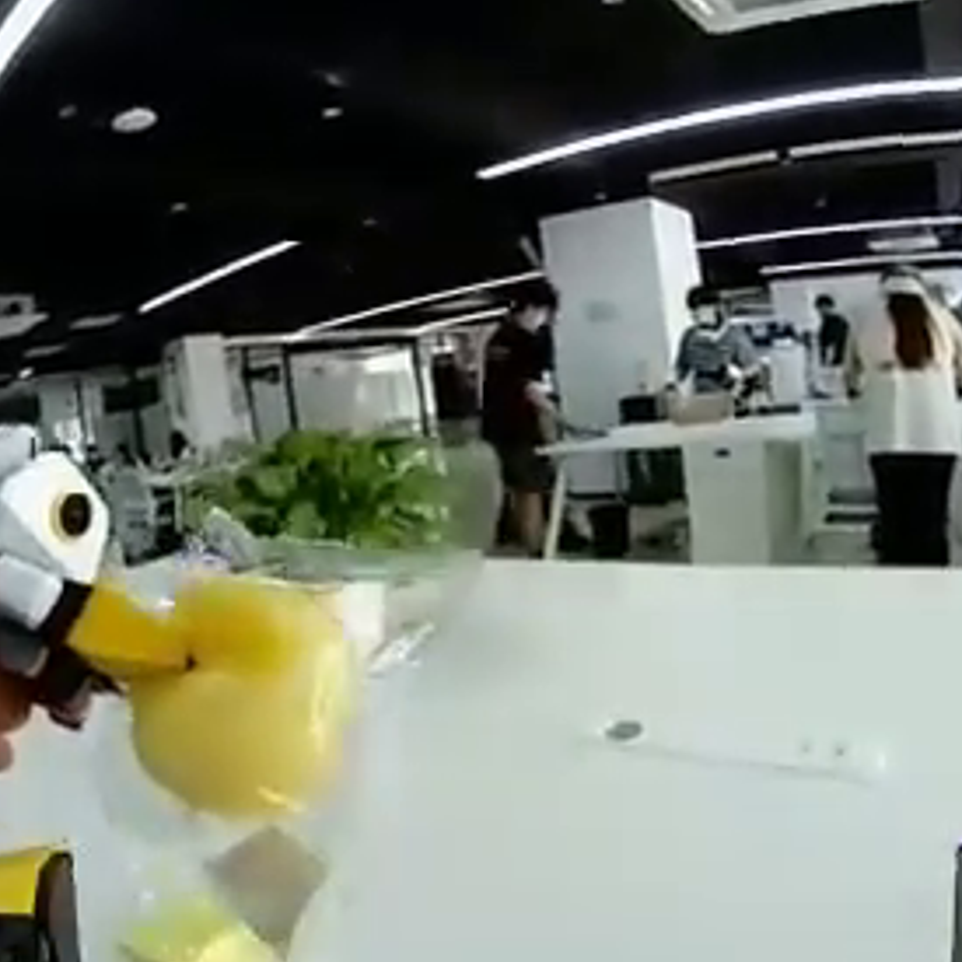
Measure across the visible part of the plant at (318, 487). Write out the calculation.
True size ~ 32.0 cm
Opposite edges: (204, 481), (445, 495)
Apparent size = sqrt((445 - 204)**2 + (495 - 481)**2) = 241 px
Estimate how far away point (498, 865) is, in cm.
50.7
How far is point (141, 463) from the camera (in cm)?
569.6
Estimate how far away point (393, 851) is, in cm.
53.7
